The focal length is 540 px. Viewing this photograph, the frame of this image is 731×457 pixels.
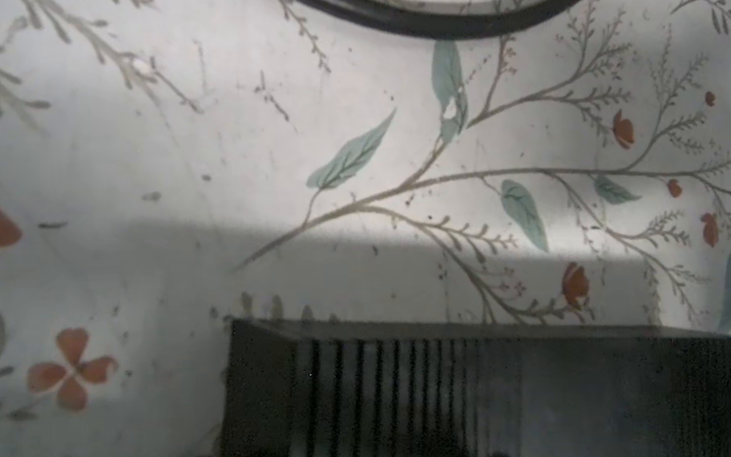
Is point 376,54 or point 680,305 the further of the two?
point 680,305

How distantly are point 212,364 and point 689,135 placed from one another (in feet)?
0.599

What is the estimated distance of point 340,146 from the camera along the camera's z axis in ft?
0.394

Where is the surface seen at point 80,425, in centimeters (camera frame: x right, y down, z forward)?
(-4.8, 3.0, 9.1)

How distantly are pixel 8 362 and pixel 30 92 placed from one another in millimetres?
41

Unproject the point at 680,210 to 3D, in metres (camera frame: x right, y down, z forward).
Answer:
(0.109, -0.007, 0.191)

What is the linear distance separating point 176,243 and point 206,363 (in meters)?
0.022

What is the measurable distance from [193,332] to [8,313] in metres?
0.030

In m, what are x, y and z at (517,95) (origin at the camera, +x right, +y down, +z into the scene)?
(0.043, -0.036, 0.151)

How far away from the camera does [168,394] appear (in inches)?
3.89

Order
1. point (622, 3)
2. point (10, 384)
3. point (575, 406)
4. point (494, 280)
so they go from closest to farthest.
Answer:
point (10, 384) → point (575, 406) → point (494, 280) → point (622, 3)

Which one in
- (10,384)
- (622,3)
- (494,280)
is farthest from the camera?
(622,3)

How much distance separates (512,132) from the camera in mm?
149

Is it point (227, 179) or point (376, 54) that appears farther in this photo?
point (376, 54)

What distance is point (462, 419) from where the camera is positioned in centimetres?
10.2

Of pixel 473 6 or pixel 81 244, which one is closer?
pixel 81 244

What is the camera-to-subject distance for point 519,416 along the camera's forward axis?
109 millimetres

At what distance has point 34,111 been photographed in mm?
88

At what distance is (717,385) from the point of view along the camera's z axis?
0.146 metres

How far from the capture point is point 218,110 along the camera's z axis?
0.105 m

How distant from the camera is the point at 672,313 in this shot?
0.605ft

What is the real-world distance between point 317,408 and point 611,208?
12.3cm
